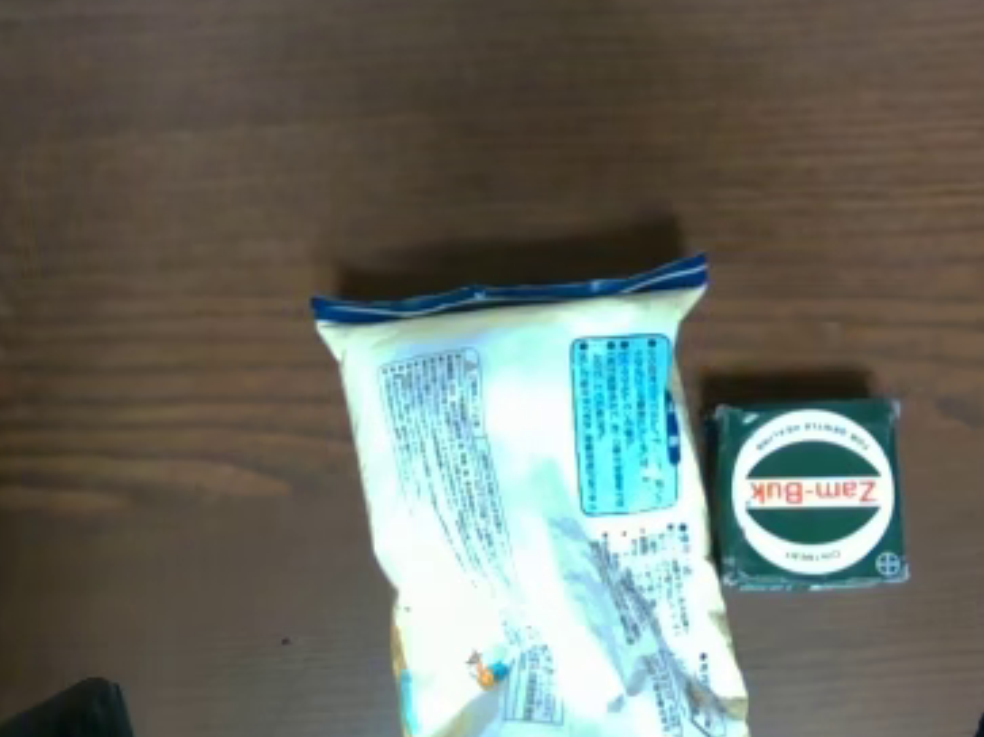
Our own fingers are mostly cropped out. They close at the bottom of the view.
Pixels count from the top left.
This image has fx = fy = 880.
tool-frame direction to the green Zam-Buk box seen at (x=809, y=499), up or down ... down
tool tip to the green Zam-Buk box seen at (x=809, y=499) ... 221 mm
